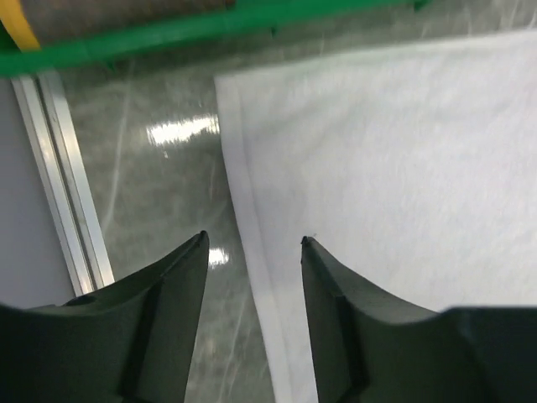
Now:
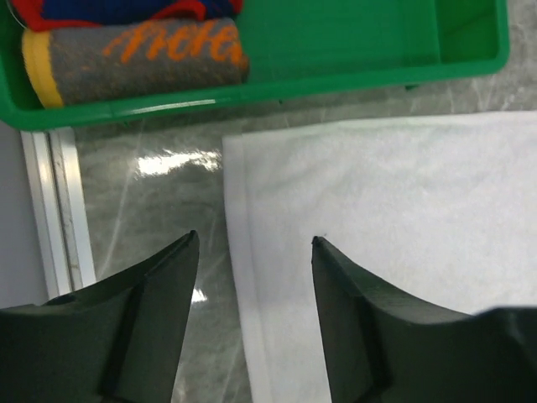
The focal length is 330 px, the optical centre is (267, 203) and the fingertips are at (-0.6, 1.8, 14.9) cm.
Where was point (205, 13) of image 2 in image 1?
out of view
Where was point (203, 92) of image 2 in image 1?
[185, 24]
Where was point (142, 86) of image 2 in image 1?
[119, 21]
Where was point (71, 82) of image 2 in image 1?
[45, 23]
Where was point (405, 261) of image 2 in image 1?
[417, 201]
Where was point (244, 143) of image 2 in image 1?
[238, 82]
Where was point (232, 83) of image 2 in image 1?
[215, 11]
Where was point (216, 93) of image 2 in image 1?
[200, 24]
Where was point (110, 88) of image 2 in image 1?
[86, 27]
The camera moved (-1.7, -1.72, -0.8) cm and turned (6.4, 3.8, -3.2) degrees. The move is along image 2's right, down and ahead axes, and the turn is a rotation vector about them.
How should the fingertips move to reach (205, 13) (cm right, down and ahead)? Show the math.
Match in image 1: out of view, so can't triangulate
Depth by eye ≈ 21.9 cm
Right of the camera ≈ -4.2 cm
Down from the camera ≈ -12.8 cm
From the fingertips = (right, down, depth) - fingertips = (-4.2, -12.8, 21.9) - (-0.6, 1.8, 14.9) = (-3.6, -14.6, 7.0) cm
Between the fingers? no
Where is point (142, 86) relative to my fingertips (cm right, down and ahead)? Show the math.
Match in image 1: (119, 21)
Lens distortion: small
Corrected for the turn = (119, 21) rotated by (-6.4, -3.8, 3.2) degrees = (110, 54)
Disparity in x = 110 - 142 = -32 px
Pixels from centre = 110 - 267 = -157 px
Depth = (focal length × move right - pixels from centre × move ahead) / disparity = (330 × (-1.7) - (-157) × (-0.8)) / (-32) = (-561 - 125.6) / (-32) = -686.6 / (-32) = 21.5 cm
Right of the camera = (x - centre x) × depth / focal length = (142 - 267) × 21.5 / 330 = -8.1 cm
Down from the camera = (y - centre y) × depth / focal length = (86 - 203) × 21.5 / 330 = -7.6 cm
From the fingertips = (right, down, depth) - fingertips = (-8.1, -7.6, 21.5) - (-0.6, 1.8, 14.9) = (-7.5, -9.4, 6.6) cm
Between the fingers? no
